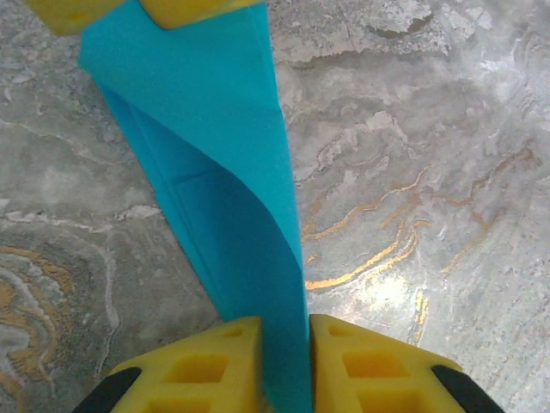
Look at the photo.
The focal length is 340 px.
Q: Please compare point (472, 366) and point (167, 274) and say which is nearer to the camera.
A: point (167, 274)
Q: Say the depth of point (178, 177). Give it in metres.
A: 0.093 m
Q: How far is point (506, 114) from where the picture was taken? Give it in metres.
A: 0.157 m
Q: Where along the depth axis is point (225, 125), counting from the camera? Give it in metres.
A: 0.096 m
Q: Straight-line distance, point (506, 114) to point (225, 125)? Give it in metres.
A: 0.138 m
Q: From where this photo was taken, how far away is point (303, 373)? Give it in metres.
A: 0.089 m
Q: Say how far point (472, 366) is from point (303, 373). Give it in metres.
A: 0.075 m
